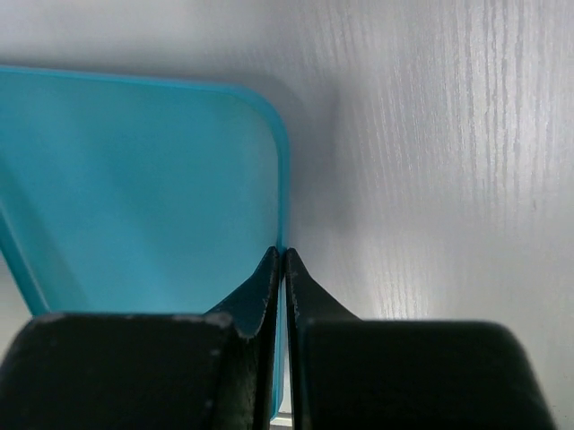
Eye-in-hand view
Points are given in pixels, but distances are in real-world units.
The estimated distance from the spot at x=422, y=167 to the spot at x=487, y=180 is 2.4 cm.
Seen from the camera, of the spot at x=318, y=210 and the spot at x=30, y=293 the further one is the spot at x=30, y=293.
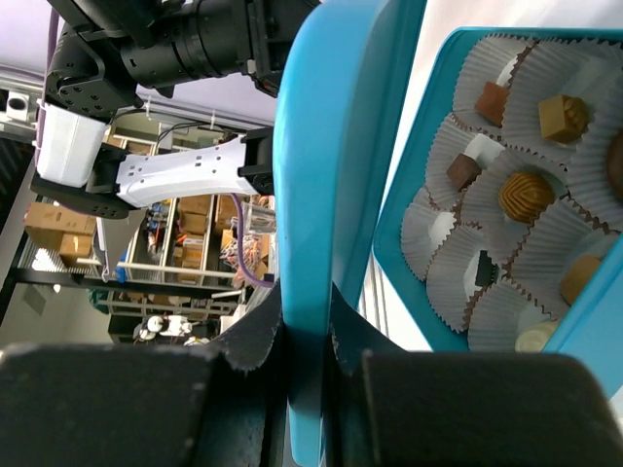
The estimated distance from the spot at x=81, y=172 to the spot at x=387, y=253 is 37.2 cm.
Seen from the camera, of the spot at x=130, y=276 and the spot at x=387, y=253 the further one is the spot at x=130, y=276.
